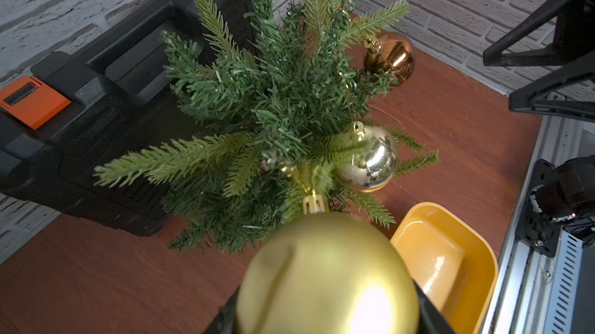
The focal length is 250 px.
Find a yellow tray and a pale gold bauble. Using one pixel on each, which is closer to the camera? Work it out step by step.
Yellow tray: pixel (446, 254), depth: about 46.8 cm
Pale gold bauble: pixel (365, 174), depth: about 19.0 cm
Comparison: 19.0 < 46.8
Answer: pale gold bauble
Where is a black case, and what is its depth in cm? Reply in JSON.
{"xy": [121, 114], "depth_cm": 27.7}
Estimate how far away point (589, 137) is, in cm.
62.7
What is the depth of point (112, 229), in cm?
44.1
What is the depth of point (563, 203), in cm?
45.8
